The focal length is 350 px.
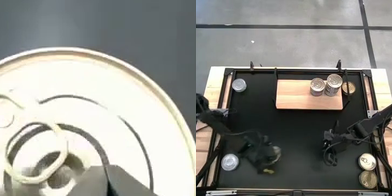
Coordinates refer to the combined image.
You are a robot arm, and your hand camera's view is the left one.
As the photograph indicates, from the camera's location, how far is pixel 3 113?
142 mm

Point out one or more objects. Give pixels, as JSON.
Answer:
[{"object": "pull-tab ring", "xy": [32, 154]}]

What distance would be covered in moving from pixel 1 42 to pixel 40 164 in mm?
57

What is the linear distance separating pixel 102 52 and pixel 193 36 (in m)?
0.044

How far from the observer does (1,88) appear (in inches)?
5.69

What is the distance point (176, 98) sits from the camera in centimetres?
16.0

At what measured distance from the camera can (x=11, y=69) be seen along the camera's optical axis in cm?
14.6

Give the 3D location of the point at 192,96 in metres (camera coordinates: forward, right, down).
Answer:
(0.161, 0.042, 0.000)

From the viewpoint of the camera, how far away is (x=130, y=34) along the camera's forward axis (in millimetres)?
164

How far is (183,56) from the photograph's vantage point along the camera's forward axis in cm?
16.5

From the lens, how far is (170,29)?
16.7 centimetres

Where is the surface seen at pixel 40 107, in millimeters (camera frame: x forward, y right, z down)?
(142, -24, 4)

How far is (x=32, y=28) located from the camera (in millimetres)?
158
